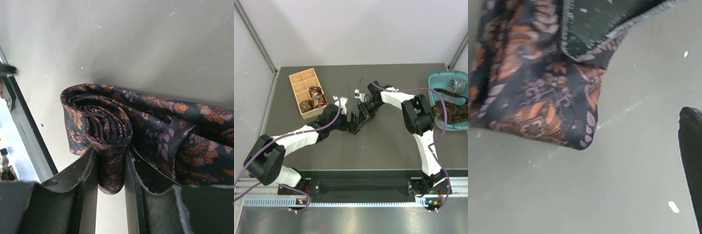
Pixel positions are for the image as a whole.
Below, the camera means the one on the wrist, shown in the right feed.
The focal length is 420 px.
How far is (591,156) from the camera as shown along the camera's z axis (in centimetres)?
23.6

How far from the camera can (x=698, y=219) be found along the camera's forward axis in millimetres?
138

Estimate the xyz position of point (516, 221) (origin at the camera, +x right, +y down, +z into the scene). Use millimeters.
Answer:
(-36, 53, 224)

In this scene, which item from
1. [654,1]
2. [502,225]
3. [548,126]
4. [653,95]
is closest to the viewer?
[654,1]

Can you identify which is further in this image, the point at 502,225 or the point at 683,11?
the point at 683,11

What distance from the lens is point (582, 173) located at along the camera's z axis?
0.235 meters

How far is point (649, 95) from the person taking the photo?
0.808 ft

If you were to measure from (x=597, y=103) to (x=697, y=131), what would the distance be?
82 mm

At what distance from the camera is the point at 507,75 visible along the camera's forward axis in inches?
7.59

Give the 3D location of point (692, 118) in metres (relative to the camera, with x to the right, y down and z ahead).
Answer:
(0.034, 0.000, 0.140)

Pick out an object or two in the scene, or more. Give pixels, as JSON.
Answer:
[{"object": "tie", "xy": [535, 54]}]

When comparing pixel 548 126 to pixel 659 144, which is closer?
pixel 548 126

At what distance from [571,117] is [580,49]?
33mm

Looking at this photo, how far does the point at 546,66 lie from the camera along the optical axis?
0.198 meters

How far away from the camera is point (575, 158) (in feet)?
0.765

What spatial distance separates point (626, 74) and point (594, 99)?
3.9cm

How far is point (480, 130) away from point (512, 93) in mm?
32

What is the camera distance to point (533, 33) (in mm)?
195
